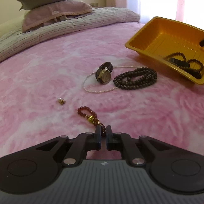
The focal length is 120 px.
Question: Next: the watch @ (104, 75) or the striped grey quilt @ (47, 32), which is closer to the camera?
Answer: the watch

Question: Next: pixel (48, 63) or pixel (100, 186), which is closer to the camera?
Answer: pixel (100, 186)

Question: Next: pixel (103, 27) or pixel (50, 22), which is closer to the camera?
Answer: pixel (50, 22)

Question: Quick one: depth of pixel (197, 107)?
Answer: 17.5 centimetres

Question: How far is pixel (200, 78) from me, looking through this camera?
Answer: 19.0 centimetres

